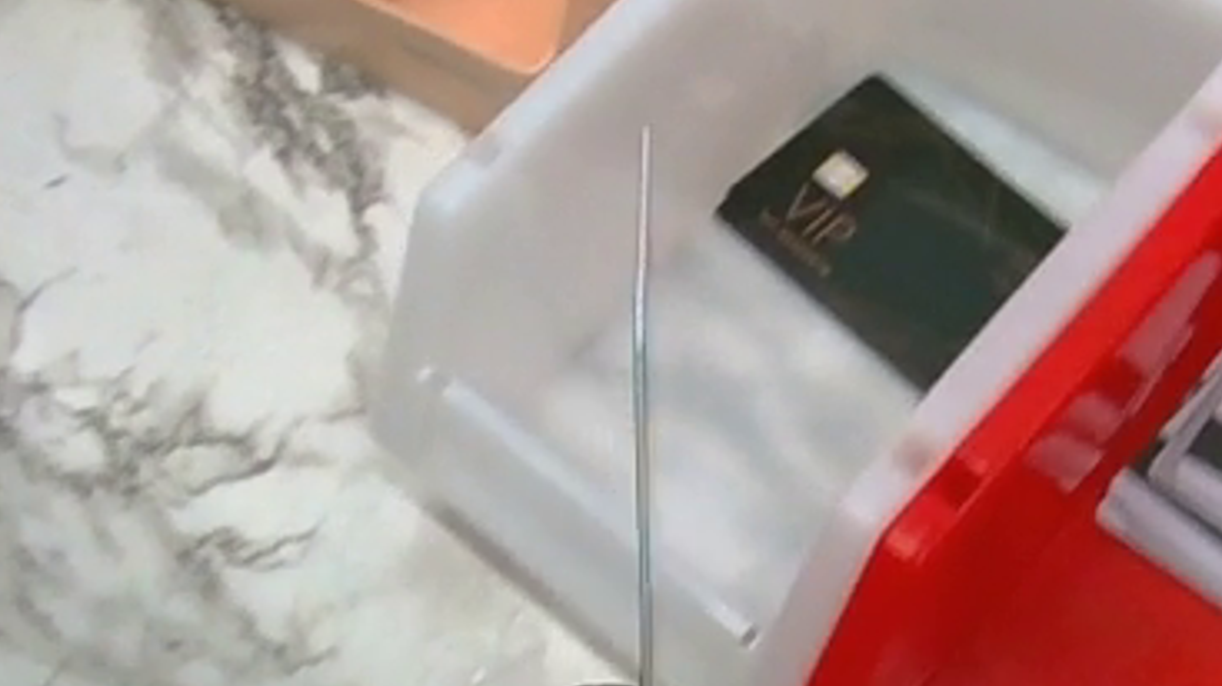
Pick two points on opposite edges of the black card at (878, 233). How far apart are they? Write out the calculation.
Physical size ≈ 5.5 cm
Endpoints: (821, 300), (958, 142)
Apparent size = √((958 - 821)² + (300 - 142)²) = 209 px
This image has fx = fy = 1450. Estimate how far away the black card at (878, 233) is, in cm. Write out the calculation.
Depth = focal length · physical size / apparent size = 1450 · 5.5 / 209 = 38.2 cm
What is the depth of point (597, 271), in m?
0.35
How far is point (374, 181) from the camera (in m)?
0.40
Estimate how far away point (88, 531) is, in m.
0.37
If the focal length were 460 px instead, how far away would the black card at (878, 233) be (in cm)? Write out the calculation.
Depth = focal length · physical size / apparent size = 460 · 5.5 / 209 = 12.1 cm
